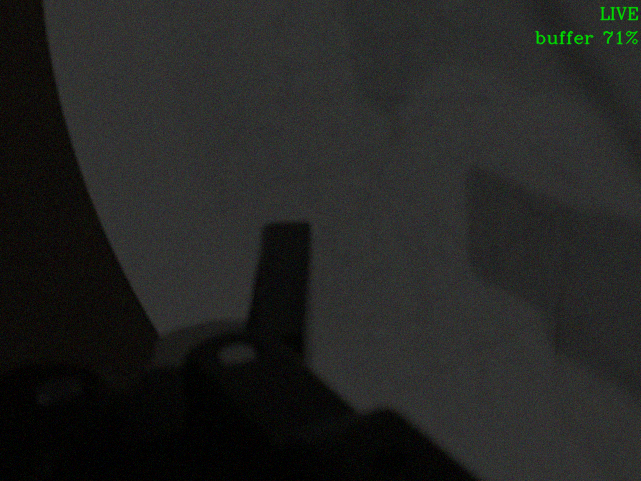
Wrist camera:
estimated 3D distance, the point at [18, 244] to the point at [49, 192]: 4.3 centimetres.
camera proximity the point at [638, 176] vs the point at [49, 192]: The point at [638, 176].
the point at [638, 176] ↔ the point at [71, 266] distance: 27.8 centimetres.
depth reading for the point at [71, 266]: 40.7 centimetres.
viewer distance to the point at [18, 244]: 42.3 centimetres.
